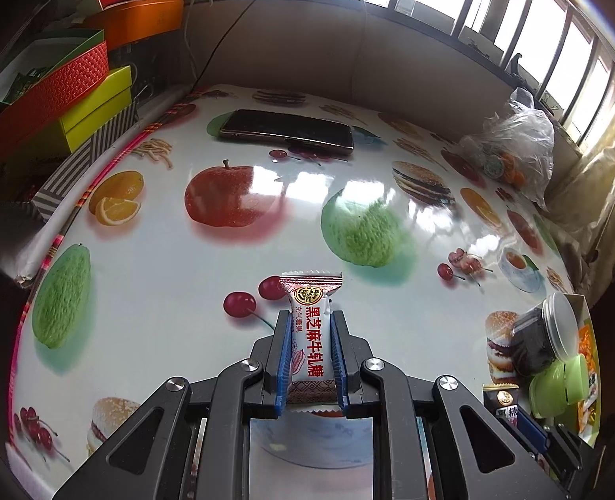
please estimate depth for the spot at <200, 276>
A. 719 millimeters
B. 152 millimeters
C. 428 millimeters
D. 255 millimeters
B
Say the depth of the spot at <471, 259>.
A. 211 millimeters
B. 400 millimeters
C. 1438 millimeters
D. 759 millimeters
A
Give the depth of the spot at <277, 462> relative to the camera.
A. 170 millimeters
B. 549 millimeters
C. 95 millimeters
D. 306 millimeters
C
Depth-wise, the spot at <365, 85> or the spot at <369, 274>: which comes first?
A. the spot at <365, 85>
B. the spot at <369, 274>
B
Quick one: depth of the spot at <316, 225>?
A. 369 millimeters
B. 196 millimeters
B
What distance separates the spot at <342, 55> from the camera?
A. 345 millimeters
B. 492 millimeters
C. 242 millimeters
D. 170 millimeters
A
